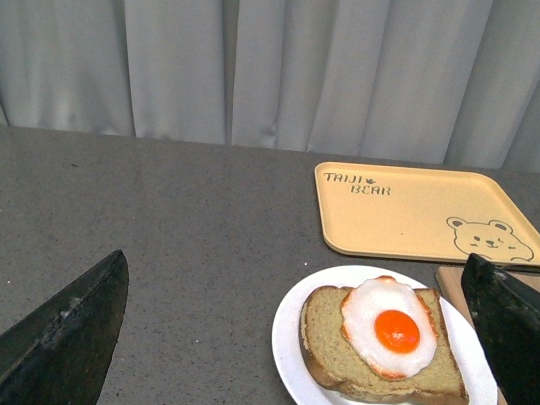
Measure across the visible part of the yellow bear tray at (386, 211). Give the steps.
Physical span ≈ 31.5 cm
Edges: (319, 206), (529, 222)
Span in pixels = √((529 − 319)² + (222 − 206)²) = 211 px
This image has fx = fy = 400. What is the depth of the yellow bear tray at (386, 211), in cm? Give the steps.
Distance from the camera = focal length × physical span ÷ span in pixels = 400 × 31.5 ÷ 211 = 59.7 cm
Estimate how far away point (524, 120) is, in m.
0.709
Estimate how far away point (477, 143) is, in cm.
73.1
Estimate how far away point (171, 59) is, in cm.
67.5
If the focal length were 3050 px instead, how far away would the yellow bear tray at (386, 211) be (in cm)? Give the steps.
Distance from the camera = focal length × physical span ÷ span in pixels = 3050 × 31.5 ÷ 211 = 455.3 cm
